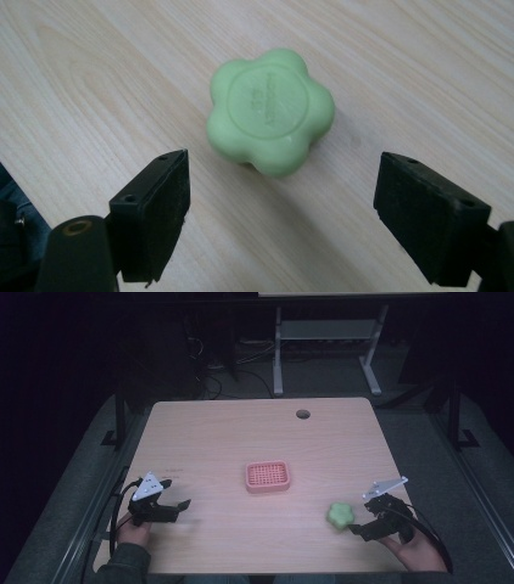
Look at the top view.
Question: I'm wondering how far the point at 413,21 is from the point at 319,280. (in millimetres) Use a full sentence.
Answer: The point at 413,21 lies at a distance from the point at 319,280 of about 172 millimetres.

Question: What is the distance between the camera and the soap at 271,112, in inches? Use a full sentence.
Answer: The soap at 271,112 lies at roughly 4.9 inches from the camera.

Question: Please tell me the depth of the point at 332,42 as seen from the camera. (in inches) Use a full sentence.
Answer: The distance from the camera to the point at 332,42 is 6.7 inches.

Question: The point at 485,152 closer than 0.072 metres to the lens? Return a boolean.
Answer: false

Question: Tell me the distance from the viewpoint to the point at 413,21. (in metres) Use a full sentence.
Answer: The distance from the camera to the point at 413,21 is 0.173 metres.

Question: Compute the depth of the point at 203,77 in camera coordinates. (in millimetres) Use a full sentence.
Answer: The point at 203,77 is at a depth of 169 millimetres.

